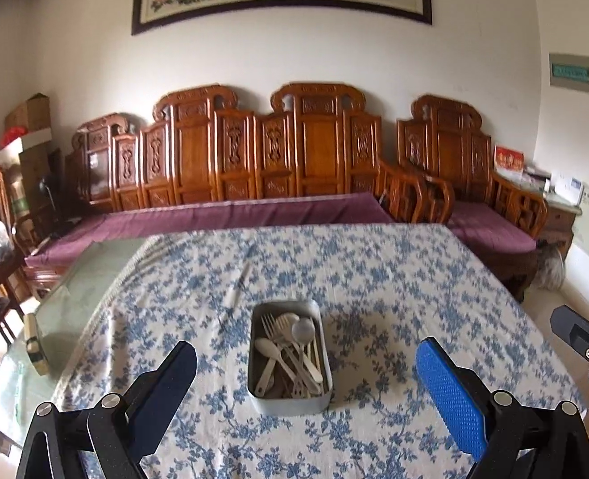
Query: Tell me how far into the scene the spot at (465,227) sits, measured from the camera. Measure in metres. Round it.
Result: 1.09 metres
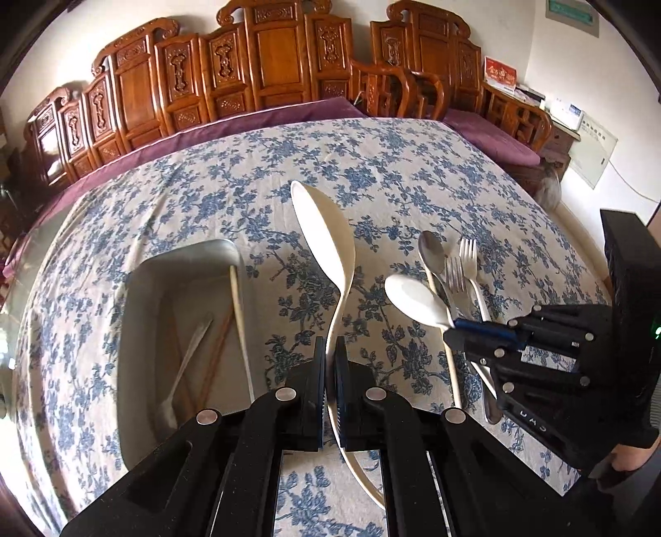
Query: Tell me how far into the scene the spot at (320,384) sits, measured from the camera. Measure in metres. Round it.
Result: 0.09 metres
